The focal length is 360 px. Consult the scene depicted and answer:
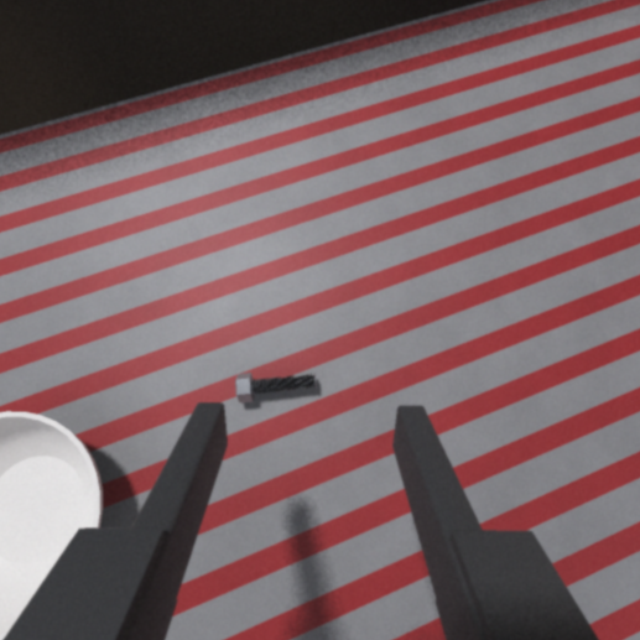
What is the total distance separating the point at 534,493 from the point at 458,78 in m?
0.379

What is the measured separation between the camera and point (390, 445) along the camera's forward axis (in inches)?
10.36

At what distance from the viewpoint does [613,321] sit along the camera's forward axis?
29.2 centimetres

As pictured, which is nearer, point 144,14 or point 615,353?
point 615,353

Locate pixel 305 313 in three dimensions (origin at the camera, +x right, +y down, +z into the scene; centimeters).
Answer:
(-1.2, -0.5, 29.0)

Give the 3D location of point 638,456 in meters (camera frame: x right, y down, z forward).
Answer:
(0.236, 0.102, 0.263)

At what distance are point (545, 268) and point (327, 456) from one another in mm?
239

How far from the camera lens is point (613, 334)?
0.289 metres

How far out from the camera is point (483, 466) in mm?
260

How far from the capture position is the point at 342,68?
362 mm

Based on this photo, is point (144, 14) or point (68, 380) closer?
point (68, 380)

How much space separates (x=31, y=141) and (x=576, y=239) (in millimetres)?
495

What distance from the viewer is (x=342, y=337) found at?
28.5cm

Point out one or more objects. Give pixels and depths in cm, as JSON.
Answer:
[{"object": "bolt", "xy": [268, 385], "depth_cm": 26.0}, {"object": "bowl", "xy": [25, 510], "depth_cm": 24.4}]

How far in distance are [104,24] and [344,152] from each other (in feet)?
1.262

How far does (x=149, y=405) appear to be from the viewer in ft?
0.882

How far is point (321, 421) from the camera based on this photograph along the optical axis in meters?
0.267

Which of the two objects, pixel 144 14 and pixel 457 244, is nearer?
pixel 457 244
